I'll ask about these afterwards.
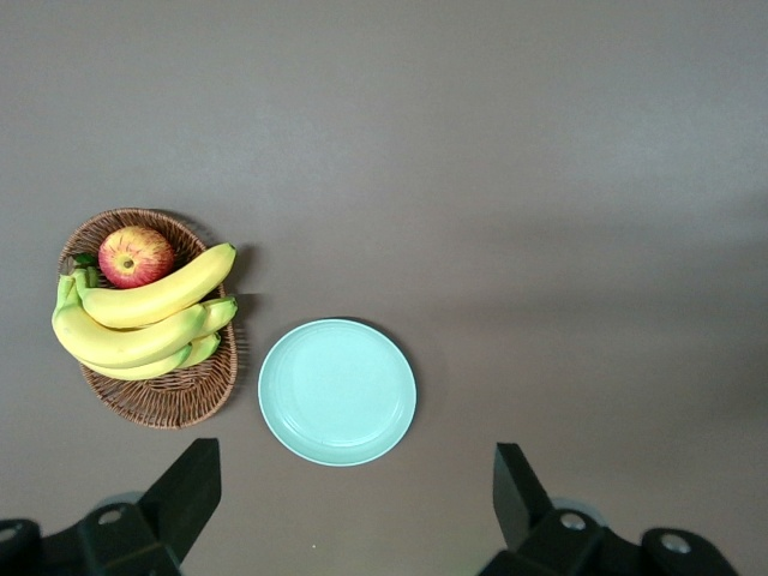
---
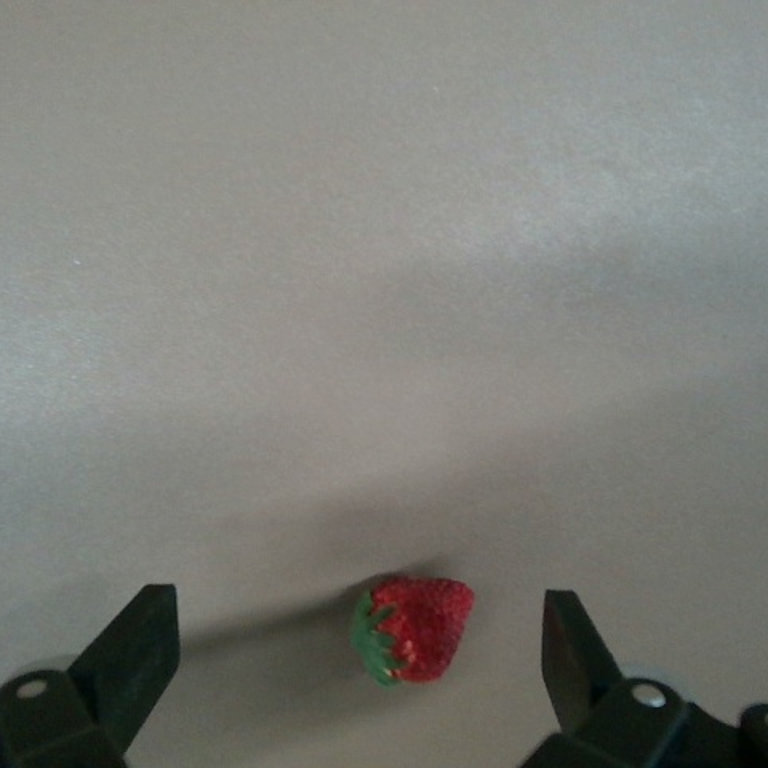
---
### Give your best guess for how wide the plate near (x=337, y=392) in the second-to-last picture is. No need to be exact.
20 centimeters wide.

